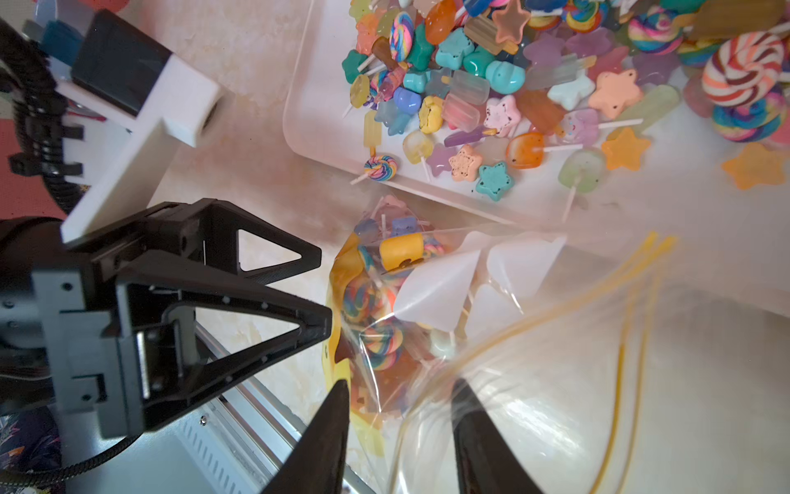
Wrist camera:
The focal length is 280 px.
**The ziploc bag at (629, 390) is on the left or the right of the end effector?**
Right, I think.

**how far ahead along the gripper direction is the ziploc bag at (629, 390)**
That'd be 4.3 cm.

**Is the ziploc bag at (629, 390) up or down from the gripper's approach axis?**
Shift down.

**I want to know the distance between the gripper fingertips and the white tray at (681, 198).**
17.4 cm.

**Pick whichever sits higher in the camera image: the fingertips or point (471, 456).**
The fingertips are higher in the camera image.

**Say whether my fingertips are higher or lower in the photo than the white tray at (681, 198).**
The fingertips are lower in the photo.

